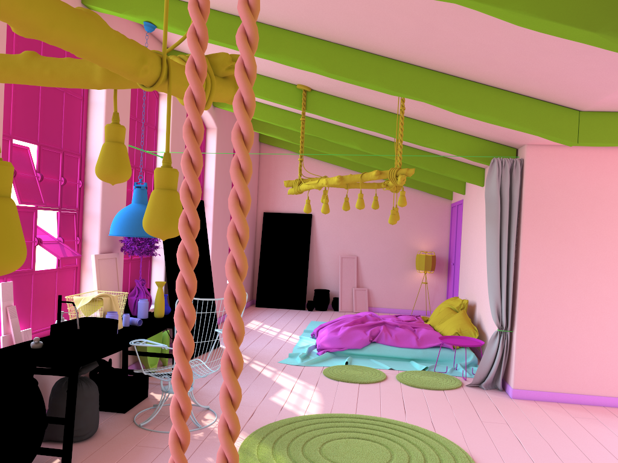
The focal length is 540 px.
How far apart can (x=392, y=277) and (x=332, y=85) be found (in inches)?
269

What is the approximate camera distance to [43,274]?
4.99m

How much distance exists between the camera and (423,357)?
768 cm

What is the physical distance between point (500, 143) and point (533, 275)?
1638 mm

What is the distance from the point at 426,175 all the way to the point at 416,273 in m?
2.76

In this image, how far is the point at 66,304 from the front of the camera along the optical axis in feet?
17.7

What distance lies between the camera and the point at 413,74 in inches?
182

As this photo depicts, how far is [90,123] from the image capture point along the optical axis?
5559 mm

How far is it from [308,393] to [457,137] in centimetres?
352

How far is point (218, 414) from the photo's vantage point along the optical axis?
5192 millimetres

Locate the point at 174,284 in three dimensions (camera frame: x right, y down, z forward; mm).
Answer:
(-1788, 618, 7096)

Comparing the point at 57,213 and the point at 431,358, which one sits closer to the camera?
the point at 57,213

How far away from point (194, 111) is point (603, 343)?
22.2 ft

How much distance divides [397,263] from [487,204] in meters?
6.03

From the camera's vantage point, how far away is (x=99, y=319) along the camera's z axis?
4.67 meters

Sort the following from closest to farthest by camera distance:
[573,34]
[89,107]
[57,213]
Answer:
[573,34], [57,213], [89,107]

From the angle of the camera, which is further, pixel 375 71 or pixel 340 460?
pixel 375 71

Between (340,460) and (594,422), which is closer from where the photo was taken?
(340,460)

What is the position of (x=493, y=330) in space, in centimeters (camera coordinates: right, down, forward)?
(252, 127, 731)

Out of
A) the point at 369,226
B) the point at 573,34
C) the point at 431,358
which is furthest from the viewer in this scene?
the point at 369,226

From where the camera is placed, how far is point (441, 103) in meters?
4.59

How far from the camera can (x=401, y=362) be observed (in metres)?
7.67

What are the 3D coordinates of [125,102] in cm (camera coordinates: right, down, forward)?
(-204, -150, 595)
